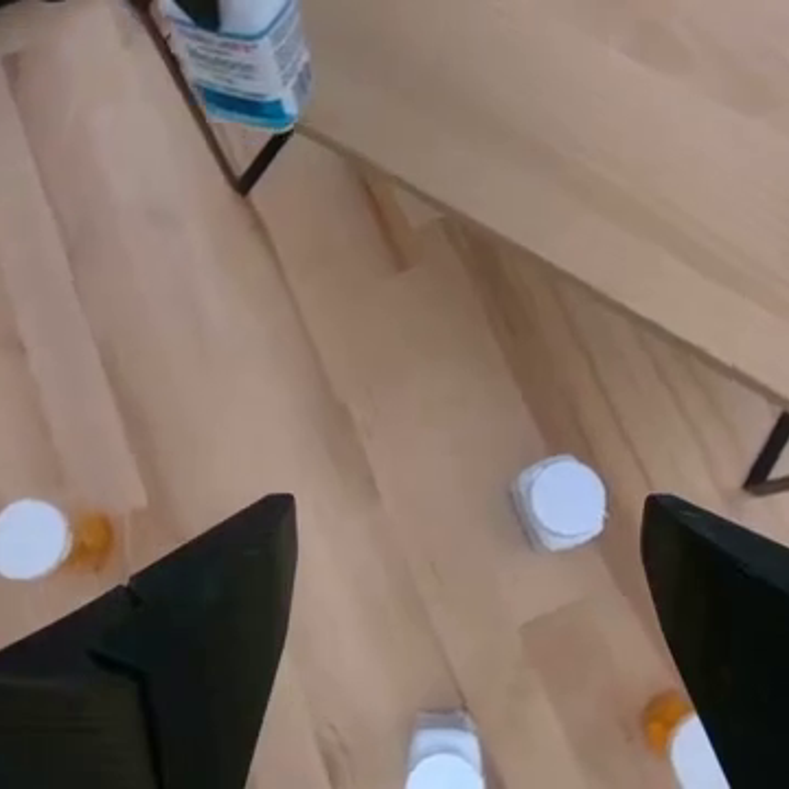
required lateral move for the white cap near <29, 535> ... left
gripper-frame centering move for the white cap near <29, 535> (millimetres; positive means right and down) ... [-222, 153]
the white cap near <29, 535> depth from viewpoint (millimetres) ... 391
